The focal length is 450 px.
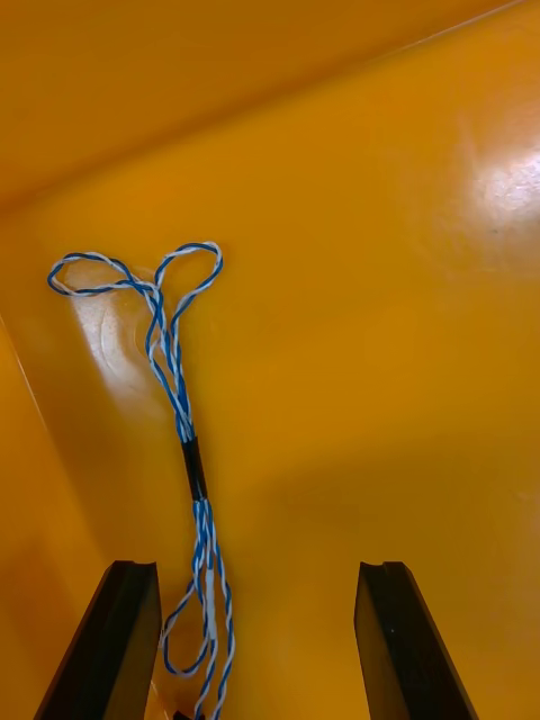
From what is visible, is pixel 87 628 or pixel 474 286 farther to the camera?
pixel 474 286

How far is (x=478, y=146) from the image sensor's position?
132 millimetres

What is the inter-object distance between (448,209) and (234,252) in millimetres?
66

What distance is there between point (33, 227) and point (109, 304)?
0.111 ft

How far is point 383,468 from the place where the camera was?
0.141 m

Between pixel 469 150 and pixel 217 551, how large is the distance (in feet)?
0.485

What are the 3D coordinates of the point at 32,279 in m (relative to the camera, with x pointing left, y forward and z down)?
(0.073, 0.140, -0.025)

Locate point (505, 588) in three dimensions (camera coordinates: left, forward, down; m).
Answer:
(-0.080, 0.143, 0.075)

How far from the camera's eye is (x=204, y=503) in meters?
0.141

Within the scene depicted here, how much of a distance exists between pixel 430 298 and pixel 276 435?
0.064m

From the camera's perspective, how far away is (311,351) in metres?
0.139

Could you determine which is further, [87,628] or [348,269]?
[348,269]

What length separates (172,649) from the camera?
0.150 m

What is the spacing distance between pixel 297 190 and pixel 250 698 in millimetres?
169

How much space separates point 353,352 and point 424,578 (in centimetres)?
7.8

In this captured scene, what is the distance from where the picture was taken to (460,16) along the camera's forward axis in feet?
0.417

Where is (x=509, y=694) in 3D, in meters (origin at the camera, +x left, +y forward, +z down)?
(-0.083, 0.146, 0.111)

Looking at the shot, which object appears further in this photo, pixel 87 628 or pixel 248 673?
pixel 248 673

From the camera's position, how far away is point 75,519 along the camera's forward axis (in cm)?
14.5

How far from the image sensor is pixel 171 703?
0.150 metres

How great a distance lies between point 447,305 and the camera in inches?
5.35
